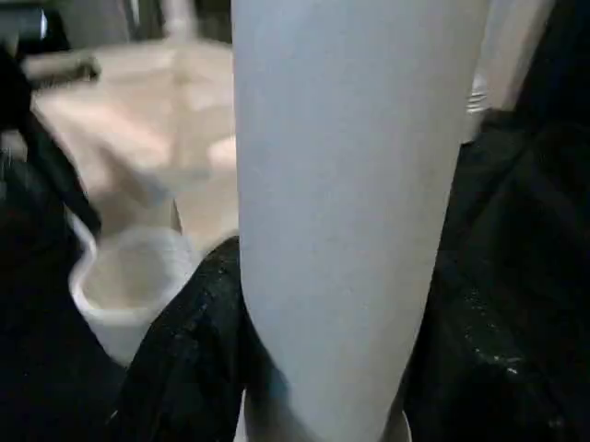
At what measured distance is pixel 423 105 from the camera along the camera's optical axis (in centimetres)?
4.7

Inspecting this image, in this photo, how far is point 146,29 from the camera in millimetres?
1423

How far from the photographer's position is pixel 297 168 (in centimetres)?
5.1

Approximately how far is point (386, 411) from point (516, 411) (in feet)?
0.093

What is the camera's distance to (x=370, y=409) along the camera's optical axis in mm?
70

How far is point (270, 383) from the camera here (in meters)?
0.071

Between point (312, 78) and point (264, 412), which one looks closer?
point (312, 78)

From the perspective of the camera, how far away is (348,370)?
0.064 meters

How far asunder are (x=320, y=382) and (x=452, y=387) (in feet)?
0.074

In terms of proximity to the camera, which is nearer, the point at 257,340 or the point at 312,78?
the point at 312,78

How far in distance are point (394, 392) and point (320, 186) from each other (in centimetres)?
4.7

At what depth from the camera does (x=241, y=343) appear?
0.237 ft

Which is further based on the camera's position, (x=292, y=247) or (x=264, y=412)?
(x=264, y=412)

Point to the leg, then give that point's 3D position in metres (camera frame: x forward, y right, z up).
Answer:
(350, 213), at (0.051, 0.008, 0.002)

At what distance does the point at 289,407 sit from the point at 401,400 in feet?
0.076

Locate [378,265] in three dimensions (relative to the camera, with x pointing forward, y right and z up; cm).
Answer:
(5.5, 1.3, -0.6)

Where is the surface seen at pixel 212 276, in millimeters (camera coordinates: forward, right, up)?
(68, -15, -10)

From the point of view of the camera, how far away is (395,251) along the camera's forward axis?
0.180ft
